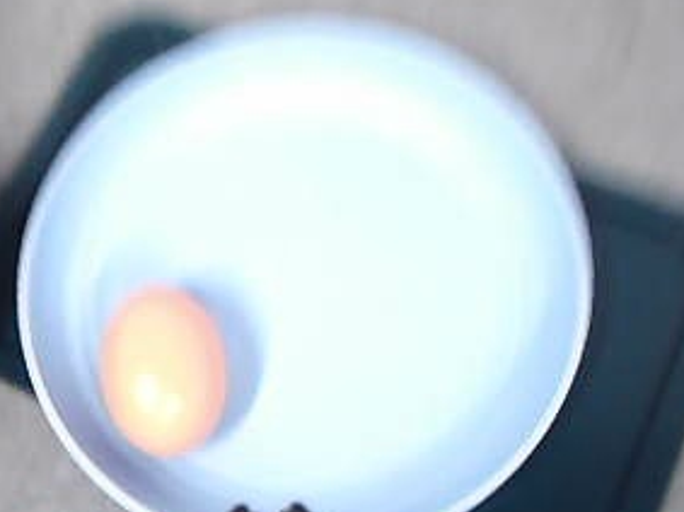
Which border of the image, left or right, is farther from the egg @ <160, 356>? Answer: right
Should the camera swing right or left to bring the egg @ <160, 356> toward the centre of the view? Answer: left
